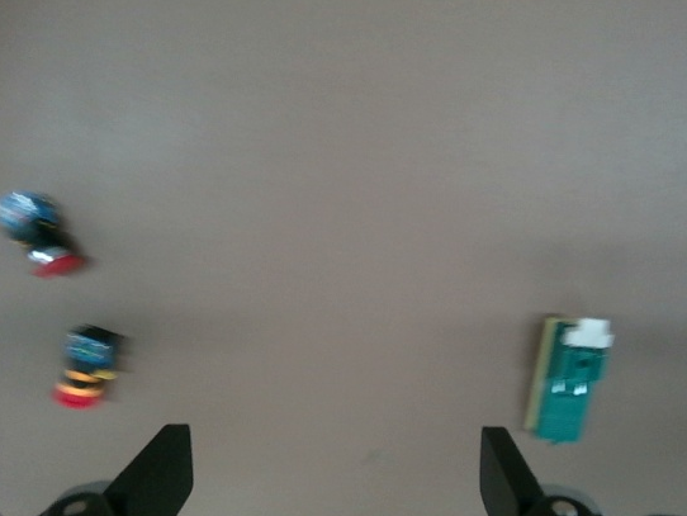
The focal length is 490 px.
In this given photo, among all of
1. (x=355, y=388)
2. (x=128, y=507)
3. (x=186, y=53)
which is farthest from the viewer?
(x=355, y=388)

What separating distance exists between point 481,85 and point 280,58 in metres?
0.188

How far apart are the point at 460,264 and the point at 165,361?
1.039ft

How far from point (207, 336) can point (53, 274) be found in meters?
0.162

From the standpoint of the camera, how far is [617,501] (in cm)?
52.0

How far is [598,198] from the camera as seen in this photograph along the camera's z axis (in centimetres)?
47.1

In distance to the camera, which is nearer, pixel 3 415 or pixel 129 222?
pixel 129 222

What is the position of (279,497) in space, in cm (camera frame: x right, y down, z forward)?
(-6.9, 26.0, 53.0)

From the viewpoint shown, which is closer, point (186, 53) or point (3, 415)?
point (186, 53)

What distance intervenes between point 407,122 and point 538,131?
0.412ft

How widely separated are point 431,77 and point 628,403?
1.291 ft

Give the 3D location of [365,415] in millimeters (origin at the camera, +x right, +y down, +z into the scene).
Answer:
(24, 165, 512)

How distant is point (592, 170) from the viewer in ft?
1.531

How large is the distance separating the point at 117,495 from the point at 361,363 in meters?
0.397

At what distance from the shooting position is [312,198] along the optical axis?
1.571ft

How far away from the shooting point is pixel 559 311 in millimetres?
489

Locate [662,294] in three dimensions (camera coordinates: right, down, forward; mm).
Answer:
(326, 38, 483)

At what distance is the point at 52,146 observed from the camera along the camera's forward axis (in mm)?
479

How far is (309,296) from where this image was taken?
1.621 ft

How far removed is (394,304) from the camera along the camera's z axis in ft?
1.617

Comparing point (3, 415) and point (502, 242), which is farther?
point (3, 415)

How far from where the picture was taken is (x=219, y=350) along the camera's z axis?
50.6 centimetres

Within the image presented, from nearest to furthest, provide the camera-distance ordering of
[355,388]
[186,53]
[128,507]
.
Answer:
[128,507], [186,53], [355,388]
